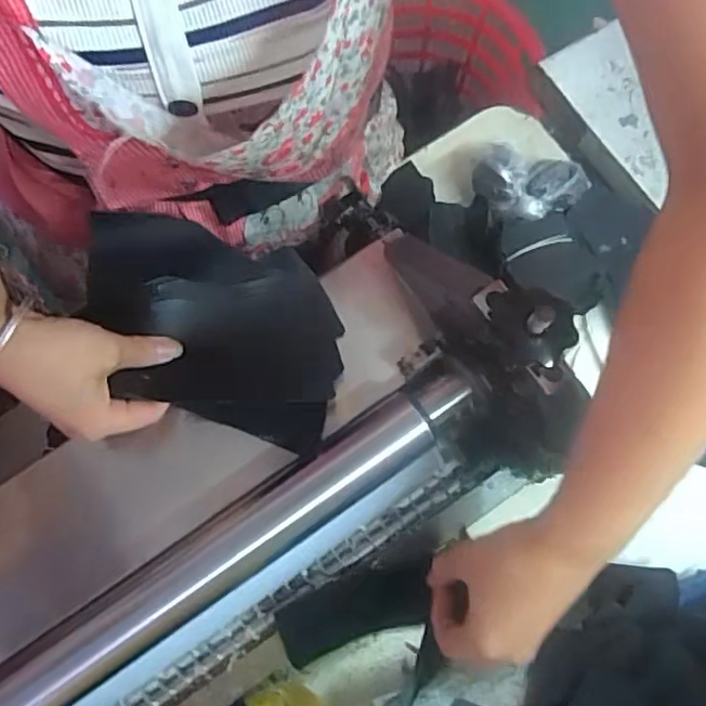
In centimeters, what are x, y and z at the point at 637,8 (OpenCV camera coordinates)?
(11.5, -13.9, 26.3)

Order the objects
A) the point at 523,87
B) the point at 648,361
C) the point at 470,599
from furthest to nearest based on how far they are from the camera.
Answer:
the point at 523,87
the point at 470,599
the point at 648,361

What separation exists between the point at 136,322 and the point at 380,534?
8.76 inches

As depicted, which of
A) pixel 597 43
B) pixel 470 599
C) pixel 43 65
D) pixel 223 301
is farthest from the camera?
pixel 597 43

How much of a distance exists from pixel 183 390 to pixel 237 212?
0.458 feet

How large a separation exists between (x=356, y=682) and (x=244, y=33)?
533mm

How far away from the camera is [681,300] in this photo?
282 millimetres

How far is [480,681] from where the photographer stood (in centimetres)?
51.8

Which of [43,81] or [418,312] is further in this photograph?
[418,312]

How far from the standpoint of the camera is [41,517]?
578 mm

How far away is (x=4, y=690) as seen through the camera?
385mm

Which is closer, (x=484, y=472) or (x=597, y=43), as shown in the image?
(x=484, y=472)

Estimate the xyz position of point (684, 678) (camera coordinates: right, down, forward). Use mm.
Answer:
(260, 255, 509)

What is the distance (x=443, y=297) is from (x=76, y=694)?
0.34 metres

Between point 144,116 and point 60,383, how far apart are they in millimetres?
175

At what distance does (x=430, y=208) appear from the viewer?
0.65 metres

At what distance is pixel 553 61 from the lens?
703mm

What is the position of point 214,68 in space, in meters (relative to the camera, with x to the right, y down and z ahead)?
(-0.058, -0.120, 0.274)

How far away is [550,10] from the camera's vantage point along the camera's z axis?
153.9 cm

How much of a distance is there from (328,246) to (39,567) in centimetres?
37.4

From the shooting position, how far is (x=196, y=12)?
0.26 meters

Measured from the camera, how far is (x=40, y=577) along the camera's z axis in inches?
22.03

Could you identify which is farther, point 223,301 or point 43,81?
point 223,301
